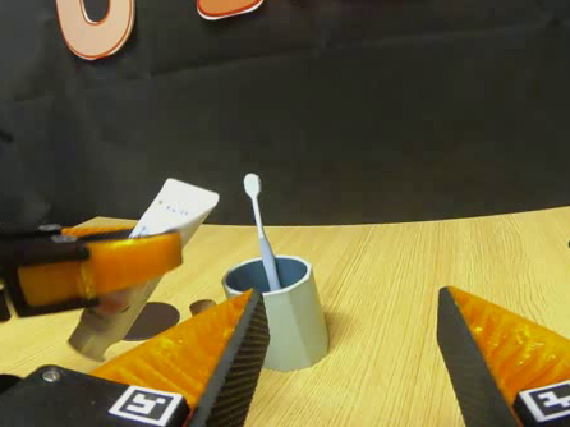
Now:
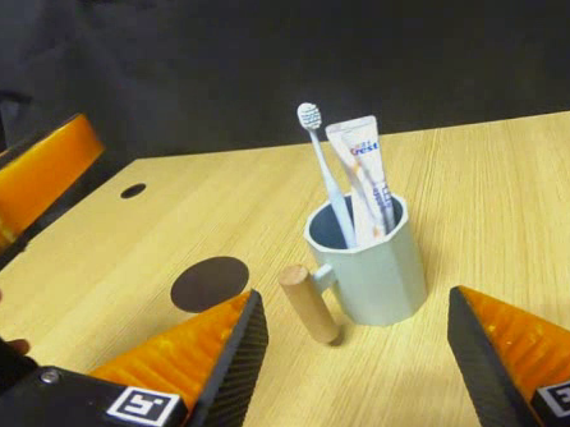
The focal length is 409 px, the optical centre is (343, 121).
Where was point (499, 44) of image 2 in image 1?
[434, 146]
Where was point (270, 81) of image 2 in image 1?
[229, 163]
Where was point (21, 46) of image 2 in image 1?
[14, 87]
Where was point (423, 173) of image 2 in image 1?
[352, 258]
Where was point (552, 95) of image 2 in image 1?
[483, 195]
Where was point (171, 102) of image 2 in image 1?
[138, 169]
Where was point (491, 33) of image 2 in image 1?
[427, 136]
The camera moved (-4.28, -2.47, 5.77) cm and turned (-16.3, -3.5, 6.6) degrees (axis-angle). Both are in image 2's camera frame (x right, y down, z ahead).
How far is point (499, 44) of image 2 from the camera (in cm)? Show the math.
Match in image 1: (434, 146)
Lens distortion: too large to triangulate
Estimated depth ≈ 49.7 cm
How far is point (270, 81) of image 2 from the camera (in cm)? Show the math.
Match in image 1: (229, 163)
Lens distortion: too large to triangulate
Estimated depth ≈ 63.6 cm
